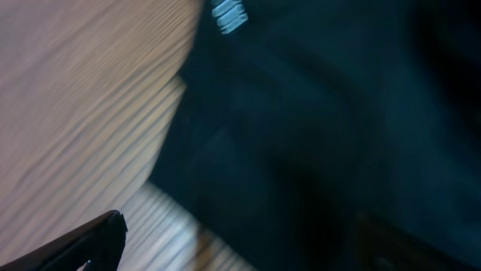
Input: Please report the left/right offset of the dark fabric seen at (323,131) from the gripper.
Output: right 0.062 meters
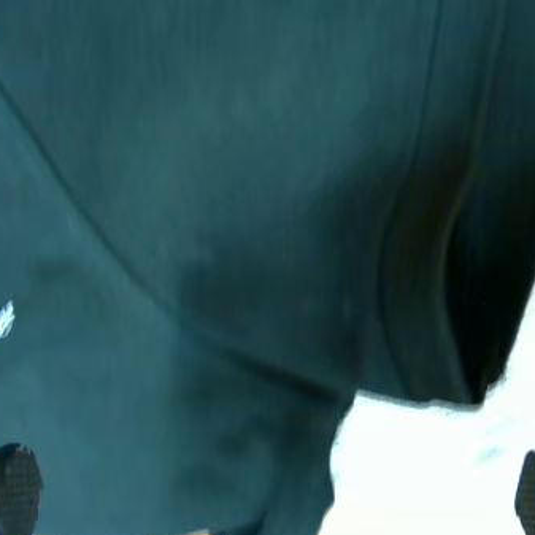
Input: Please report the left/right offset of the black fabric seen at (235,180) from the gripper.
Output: left 0.012 meters
